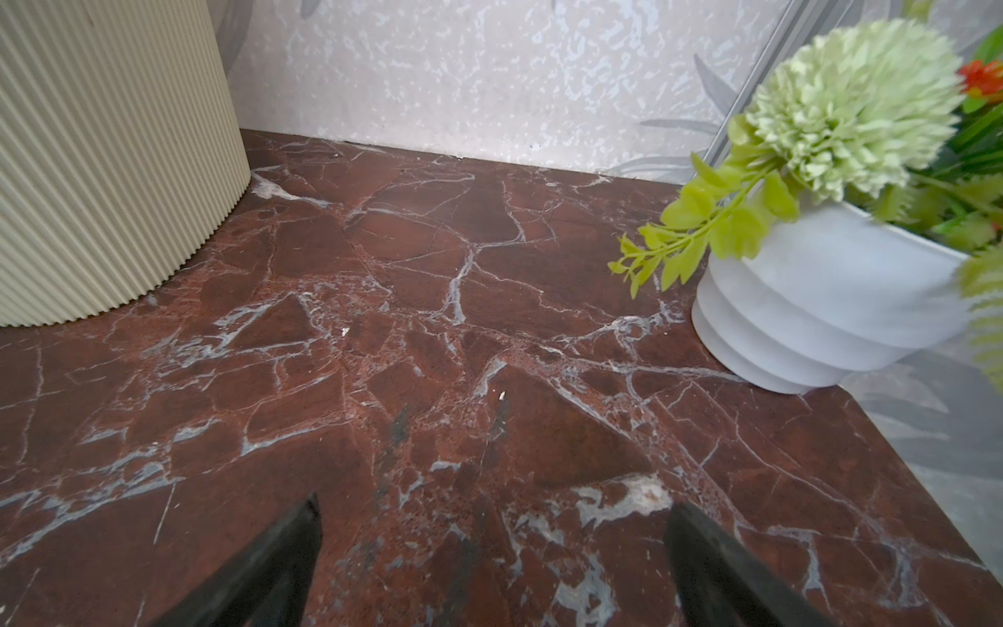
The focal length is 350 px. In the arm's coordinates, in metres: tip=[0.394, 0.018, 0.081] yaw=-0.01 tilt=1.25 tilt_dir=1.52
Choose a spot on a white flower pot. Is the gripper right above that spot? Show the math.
White flower pot: at (814, 303)
Spot straight below the gripper: (462, 579)
Offset right in the picture ≈ 0.165 m
Offset up in the picture ≈ 0.097 m
Picture right, in the arm's axes = (cos(yaw), sin(yaw)) = (cos(-0.01), sin(-0.01)) = (1.000, -0.010)
Picture up, in the arm's axes = (-sin(yaw), cos(yaw)) = (0.010, 1.000)
Move = offset right * picture right + offset up * picture up = 0.165 * (1.000, -0.010) + 0.097 * (0.010, 1.000) = (0.166, 0.095) m
Goal = tip + move = (0.394, 0.018) + (0.166, 0.095) = (0.560, 0.113) m
Length of the move = sqrt(0.166^2 + 0.095^2) = 0.191 m
Lined up (within 0.02 m)? 0.191 >= 0.02, so no
